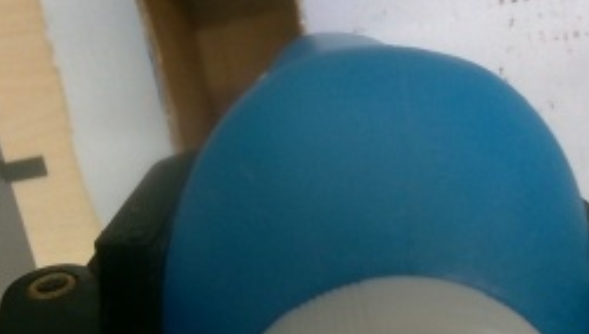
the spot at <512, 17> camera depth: 46.8 cm
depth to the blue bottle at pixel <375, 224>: 6.7 cm
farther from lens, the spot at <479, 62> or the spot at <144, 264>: the spot at <479, 62>
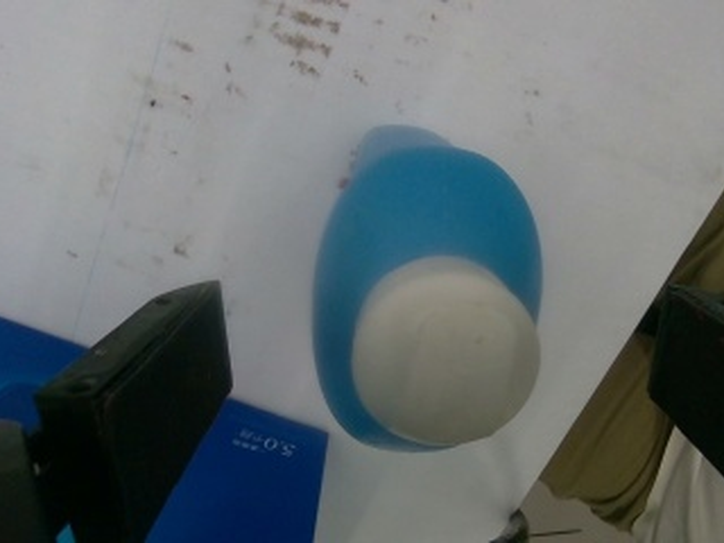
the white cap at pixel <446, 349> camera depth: 7.5 cm
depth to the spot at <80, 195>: 26.3 cm
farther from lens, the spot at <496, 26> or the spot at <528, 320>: the spot at <496, 26>
